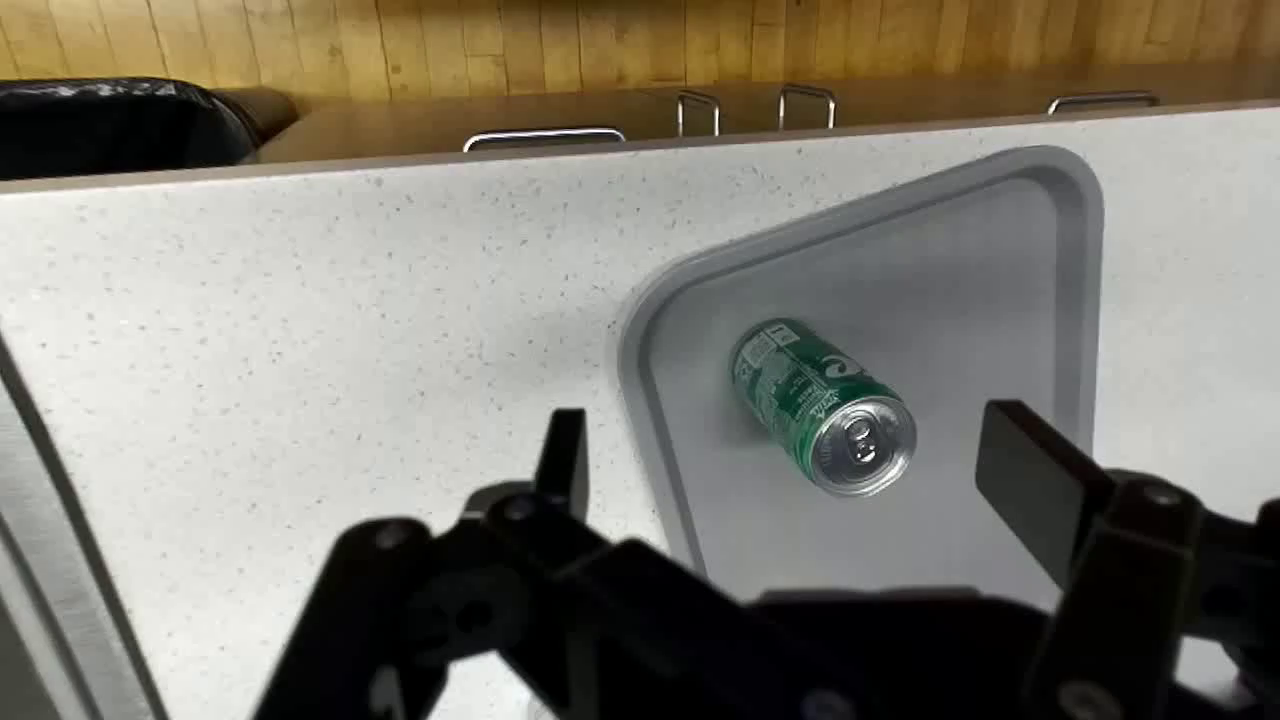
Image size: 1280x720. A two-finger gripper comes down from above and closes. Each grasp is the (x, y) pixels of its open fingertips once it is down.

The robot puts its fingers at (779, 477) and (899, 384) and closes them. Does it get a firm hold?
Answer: Yes

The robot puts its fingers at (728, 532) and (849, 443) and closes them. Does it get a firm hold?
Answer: No

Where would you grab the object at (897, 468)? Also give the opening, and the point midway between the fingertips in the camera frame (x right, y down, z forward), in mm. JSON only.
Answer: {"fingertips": [[775, 472], [887, 361]], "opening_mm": 78, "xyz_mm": [91, 33, 361]}

